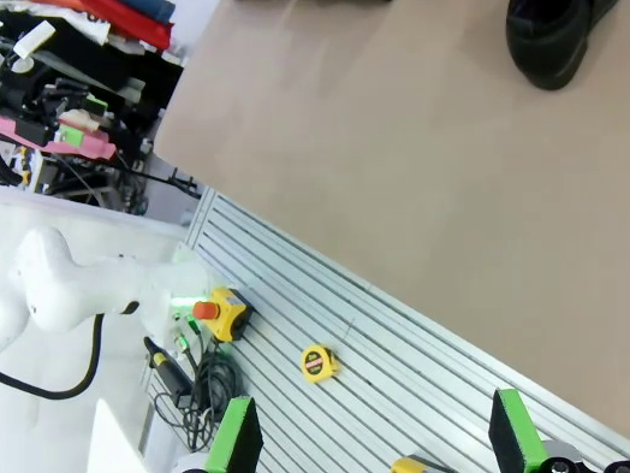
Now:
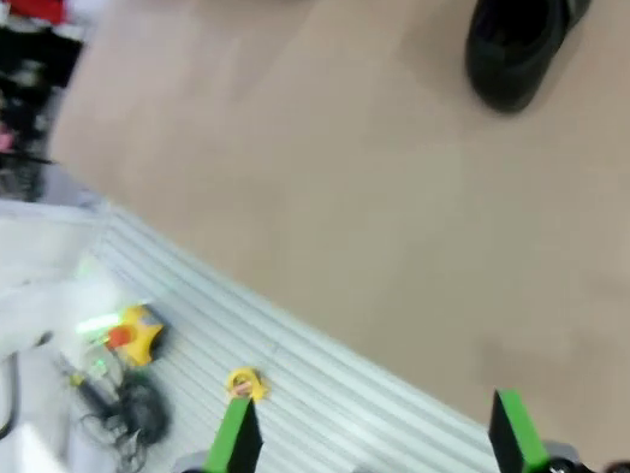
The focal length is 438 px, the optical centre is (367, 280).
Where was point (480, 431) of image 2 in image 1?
[538, 414]
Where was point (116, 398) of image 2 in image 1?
[193, 377]
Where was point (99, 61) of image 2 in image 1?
[203, 70]
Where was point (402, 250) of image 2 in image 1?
[460, 213]
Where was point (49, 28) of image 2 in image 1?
[156, 52]
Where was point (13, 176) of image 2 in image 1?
[116, 193]
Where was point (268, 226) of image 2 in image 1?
[345, 199]
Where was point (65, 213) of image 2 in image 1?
[165, 226]
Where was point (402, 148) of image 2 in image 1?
[462, 125]
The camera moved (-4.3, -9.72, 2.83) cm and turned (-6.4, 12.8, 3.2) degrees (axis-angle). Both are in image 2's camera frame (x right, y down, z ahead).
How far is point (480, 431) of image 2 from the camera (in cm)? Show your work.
Same point in image 1: (538, 414)
Lens distortion: too large to triangulate
Estimated depth ~ 54.7 cm
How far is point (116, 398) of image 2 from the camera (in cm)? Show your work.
Same point in image 1: (193, 377)
Lens distortion: too large to triangulate
Estimated depth ~ 76.3 cm
